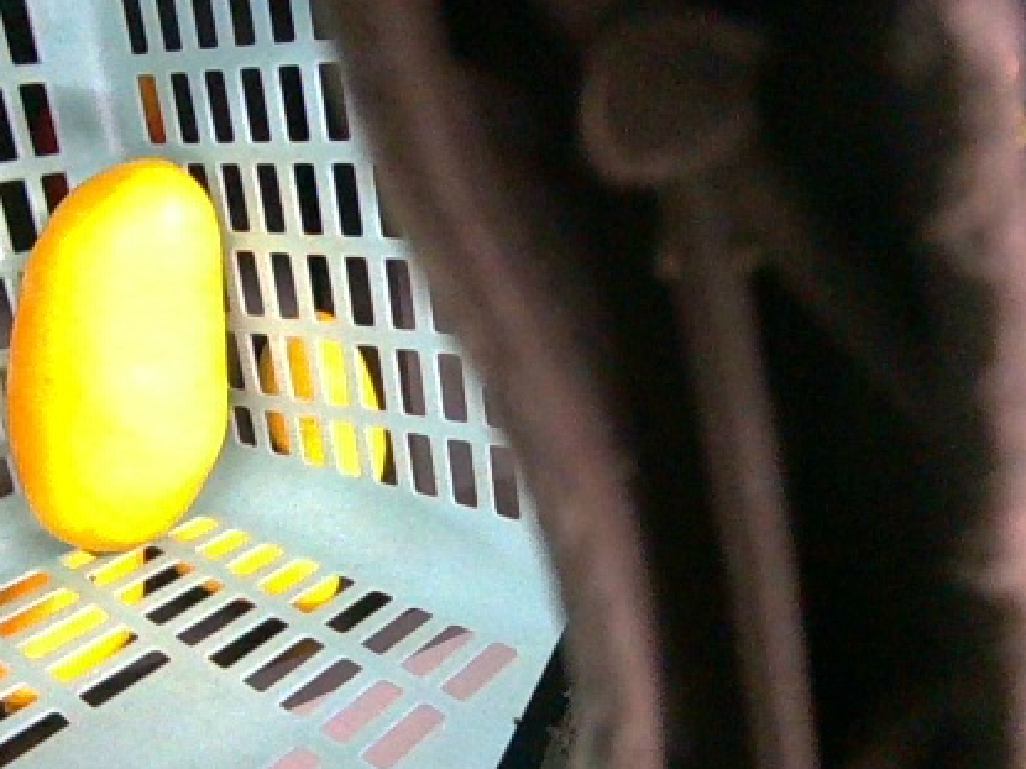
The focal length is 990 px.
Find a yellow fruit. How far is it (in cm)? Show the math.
Position in the image: (119, 335)
Edges: (117, 166), (117, 547)
Span in the image = 547 - 166 = 381 px
Actual span: about 11.5 cm
Depth = focal length * actual span / span in the image = 990 * 11.5 / 381 = 29.9 cm
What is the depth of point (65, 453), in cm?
28.6
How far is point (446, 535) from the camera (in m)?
0.305
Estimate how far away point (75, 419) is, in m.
0.283
